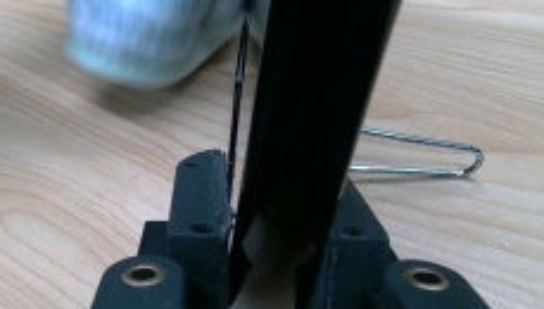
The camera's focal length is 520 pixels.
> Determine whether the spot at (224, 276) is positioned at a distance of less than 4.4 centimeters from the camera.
no
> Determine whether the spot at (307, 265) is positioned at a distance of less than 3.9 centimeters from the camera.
no
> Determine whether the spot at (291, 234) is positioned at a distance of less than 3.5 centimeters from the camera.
no
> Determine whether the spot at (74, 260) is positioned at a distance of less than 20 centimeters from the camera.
yes
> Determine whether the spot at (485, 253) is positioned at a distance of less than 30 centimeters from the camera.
yes
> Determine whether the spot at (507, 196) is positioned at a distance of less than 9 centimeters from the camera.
no
